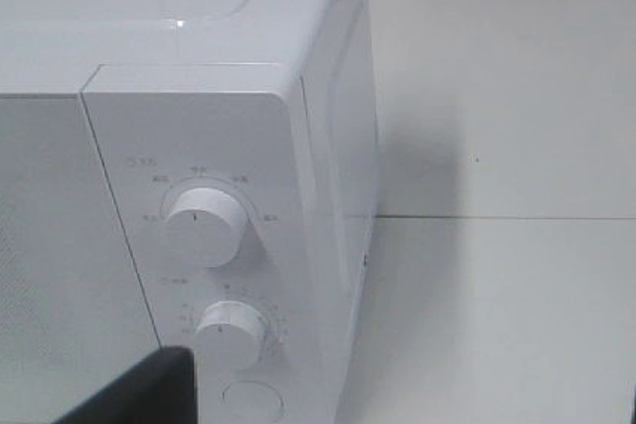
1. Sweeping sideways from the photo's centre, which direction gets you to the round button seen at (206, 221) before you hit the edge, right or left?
left
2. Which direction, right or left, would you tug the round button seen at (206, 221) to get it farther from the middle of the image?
left
